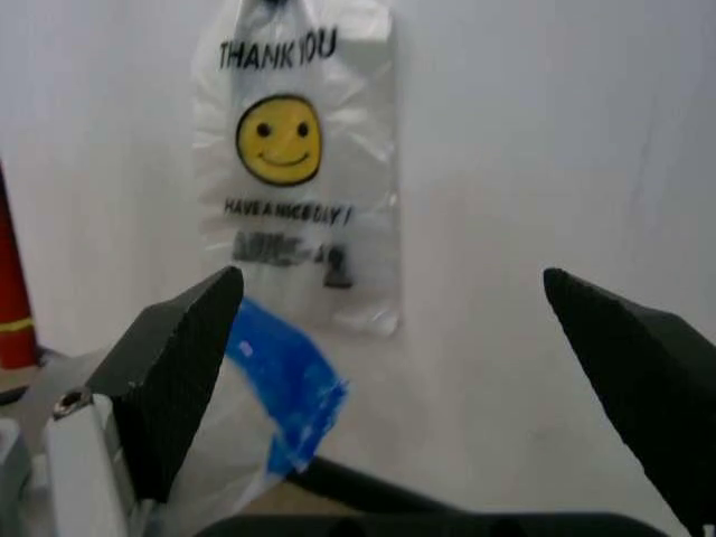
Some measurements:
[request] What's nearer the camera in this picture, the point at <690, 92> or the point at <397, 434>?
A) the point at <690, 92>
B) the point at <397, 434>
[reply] A
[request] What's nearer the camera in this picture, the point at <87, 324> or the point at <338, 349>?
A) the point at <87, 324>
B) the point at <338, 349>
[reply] B
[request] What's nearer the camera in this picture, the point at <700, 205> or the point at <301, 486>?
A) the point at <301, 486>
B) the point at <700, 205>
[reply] B
